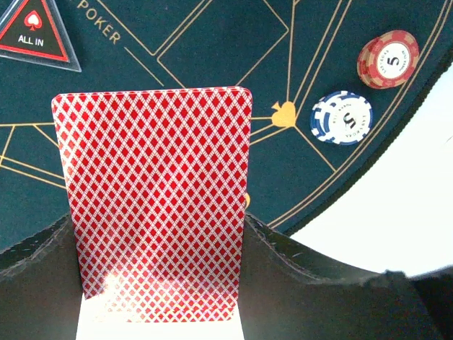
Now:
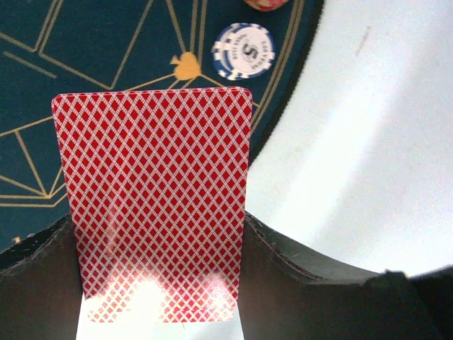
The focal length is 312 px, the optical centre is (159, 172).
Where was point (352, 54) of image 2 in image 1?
[434, 151]
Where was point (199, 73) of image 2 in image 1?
[293, 124]
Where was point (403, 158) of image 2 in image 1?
[446, 260]
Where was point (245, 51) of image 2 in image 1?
[345, 119]
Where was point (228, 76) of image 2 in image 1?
[319, 136]
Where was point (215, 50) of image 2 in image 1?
[317, 109]
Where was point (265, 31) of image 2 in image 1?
[368, 106]
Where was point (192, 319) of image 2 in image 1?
moved
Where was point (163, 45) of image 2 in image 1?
[271, 88]
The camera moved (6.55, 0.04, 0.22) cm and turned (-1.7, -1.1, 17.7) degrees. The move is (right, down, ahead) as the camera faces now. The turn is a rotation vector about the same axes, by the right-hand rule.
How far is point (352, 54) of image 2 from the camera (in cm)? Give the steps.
Match in image 1: (434, 151)
Lens distortion: small
With the camera's turn undone = (434, 151) rotated by (1.7, 1.1, -17.7) degrees = (425, 56)
Disparity in x = 425 - 352 = 73 px
Pixels from centre = 425 - 159 = 266 px
Depth = (focal length * move right - pixels from centre * move ahead) / disparity = (312 * 6.55 - 266 * 0.22) / 73 = (2043.6 - 58.52) / 73 = 1985.08 / 73 = 27.2 cm
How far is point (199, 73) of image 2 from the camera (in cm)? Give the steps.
Match in image 1: (293, 124)
Lens distortion: small
With the camera's turn undone = (293, 124) rotated by (1.7, 1.1, -17.7) degrees = (278, 74)
Disparity in x = 278 - 199 = 79 px
Pixels from centre = 278 - 159 = 119 px
Depth = (focal length * move right - pixels from centre * move ahead) / disparity = (312 * 6.55 - 119 * 0.22) / 79 = (2043.6 - 26.18) / 79 = 2017.42 / 79 = 25.5 cm
